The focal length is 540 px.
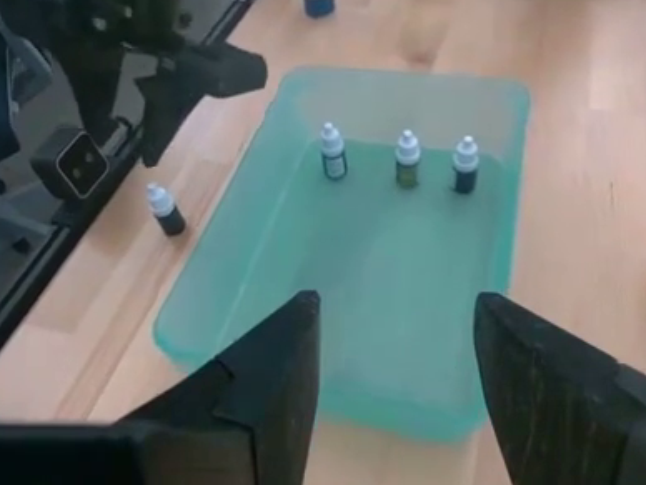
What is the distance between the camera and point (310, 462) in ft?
1.008

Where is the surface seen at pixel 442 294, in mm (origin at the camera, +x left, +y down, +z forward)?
(-80, 35, 362)

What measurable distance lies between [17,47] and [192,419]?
1.464 meters

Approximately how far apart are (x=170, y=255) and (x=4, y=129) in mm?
919

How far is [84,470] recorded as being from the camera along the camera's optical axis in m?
0.036

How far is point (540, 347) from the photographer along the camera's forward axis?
0.257ft

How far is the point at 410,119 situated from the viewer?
42.9cm

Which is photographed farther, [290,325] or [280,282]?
[280,282]

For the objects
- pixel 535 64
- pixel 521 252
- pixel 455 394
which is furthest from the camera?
pixel 535 64

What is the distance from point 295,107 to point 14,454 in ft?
1.366

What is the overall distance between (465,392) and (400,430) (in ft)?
0.148

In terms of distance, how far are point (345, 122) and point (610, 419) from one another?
16.06 inches

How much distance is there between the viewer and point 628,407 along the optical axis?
0.200ft

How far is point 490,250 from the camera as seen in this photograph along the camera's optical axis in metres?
0.377

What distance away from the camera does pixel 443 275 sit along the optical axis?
370 millimetres

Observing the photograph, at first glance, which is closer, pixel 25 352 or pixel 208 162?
pixel 25 352

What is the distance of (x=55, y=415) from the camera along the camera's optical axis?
0.348 m

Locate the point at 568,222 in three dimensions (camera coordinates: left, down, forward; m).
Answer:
(-0.178, -0.014, 0.384)

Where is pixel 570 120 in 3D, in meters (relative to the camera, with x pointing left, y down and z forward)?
(-0.209, -0.103, 0.447)

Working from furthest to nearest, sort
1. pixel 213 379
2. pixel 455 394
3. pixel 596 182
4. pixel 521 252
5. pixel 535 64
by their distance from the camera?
pixel 535 64 > pixel 596 182 > pixel 521 252 > pixel 455 394 > pixel 213 379

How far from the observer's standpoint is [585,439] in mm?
64

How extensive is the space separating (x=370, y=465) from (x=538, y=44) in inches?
16.81

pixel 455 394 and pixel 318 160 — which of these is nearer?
pixel 455 394
